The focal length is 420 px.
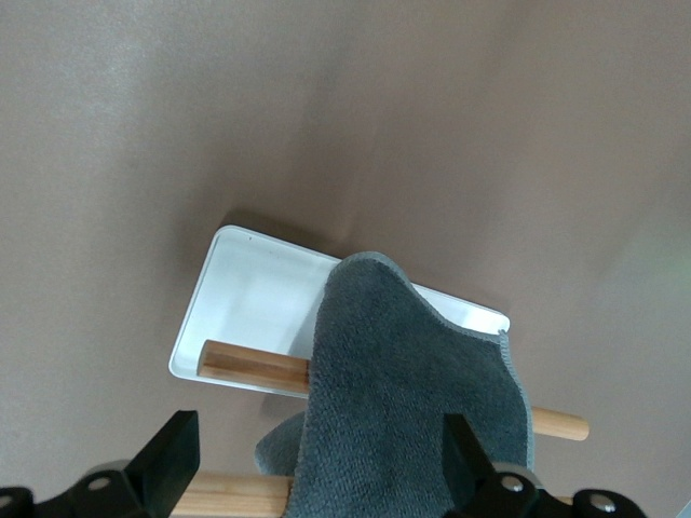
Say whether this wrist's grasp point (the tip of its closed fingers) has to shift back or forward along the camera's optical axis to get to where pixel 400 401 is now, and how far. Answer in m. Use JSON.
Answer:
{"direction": "forward", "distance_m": 0.026}

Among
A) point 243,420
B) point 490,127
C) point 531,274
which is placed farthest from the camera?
point 531,274

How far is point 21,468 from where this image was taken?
0.272m

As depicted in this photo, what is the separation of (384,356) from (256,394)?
148 millimetres

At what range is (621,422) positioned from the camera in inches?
18.54

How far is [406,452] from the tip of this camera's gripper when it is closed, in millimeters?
46

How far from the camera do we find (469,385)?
0.218 m

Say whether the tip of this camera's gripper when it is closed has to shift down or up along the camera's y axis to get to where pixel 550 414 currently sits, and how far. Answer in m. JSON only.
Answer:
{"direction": "down", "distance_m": 0.030}

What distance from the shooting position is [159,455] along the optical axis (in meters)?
0.120

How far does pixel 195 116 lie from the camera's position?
0.742ft

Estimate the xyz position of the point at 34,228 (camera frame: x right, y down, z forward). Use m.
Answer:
(-0.169, -0.019, 0.223)

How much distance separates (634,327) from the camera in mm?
413

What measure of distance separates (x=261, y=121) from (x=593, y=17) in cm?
23.1

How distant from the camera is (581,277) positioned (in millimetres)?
364

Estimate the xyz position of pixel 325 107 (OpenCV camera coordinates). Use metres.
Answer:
(-0.014, -0.092, 0.245)

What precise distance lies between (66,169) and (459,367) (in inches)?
9.14

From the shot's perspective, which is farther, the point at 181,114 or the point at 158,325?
the point at 158,325

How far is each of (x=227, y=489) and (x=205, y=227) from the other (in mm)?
148

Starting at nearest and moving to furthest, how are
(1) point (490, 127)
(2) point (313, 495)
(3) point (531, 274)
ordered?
1. (2) point (313, 495)
2. (1) point (490, 127)
3. (3) point (531, 274)

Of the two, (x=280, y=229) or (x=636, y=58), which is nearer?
(x=280, y=229)

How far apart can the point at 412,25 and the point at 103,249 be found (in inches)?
8.70

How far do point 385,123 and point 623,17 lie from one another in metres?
0.183

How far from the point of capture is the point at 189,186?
0.783 feet

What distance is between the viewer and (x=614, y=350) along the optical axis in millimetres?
417

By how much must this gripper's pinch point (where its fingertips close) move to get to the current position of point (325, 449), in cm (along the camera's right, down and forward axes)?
(0.1, 1.1, 0.1)

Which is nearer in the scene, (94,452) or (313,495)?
(313,495)

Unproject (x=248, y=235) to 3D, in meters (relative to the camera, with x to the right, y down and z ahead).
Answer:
(-0.061, -0.017, 0.256)
